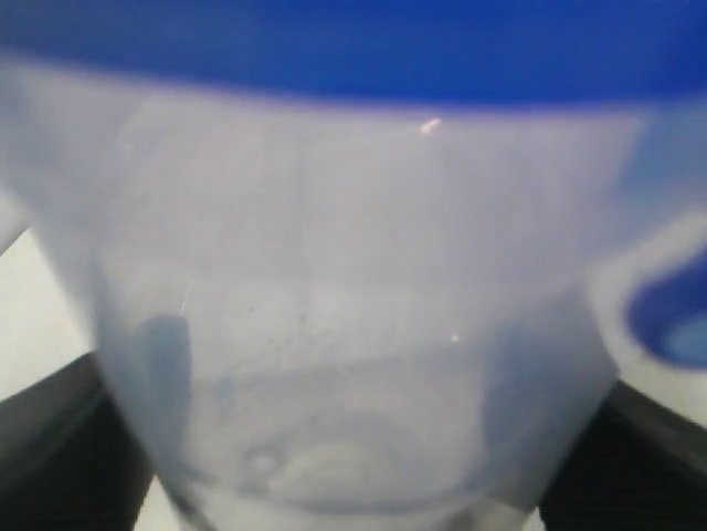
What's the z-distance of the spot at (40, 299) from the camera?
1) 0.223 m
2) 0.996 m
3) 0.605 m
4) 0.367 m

4

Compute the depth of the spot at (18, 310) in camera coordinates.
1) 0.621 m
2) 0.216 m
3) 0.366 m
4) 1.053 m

3

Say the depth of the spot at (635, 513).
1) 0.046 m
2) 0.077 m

2

